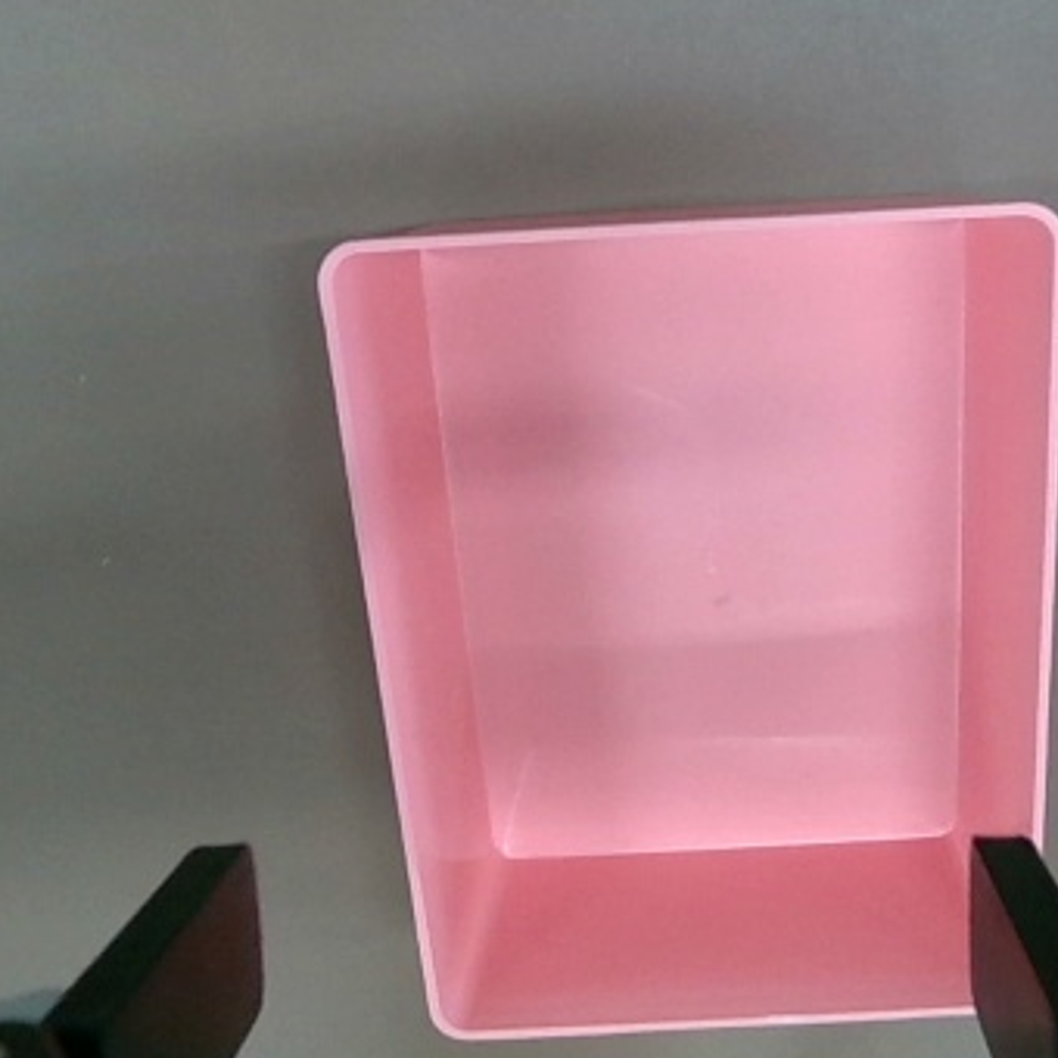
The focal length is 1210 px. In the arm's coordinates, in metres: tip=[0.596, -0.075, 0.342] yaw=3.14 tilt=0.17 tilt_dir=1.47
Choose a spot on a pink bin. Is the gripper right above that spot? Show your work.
Pink bin: pixel (704, 480)
Where the gripper would land: (673, 328)
Error right in the image ≈ 0.012 m
Error up in the image ≈ -0.066 m
Image right, in the arm's axes = (cos(yaw), sin(yaw)) = (cos(3.14), sin(3.14)) = (-1.000, 0.002)
Image up, in the arm's axes = (-sin(yaw), cos(yaw)) = (-0.002, -1.000)
Move = error right · image right + error up · image up = 0.012 · (-1.000, 0.002) + (-0.066) · (-0.002, -1.000) = (-0.012, 0.066) m
Goal = tip + move = (0.596, -0.075) + (-0.012, 0.066) = (0.584, -0.009) m
Length of the move = √((-0.012)² + 0.066²) = 0.067 m
Lined up (within 0.02 m)? 0.067 ≥ 0.02, so no
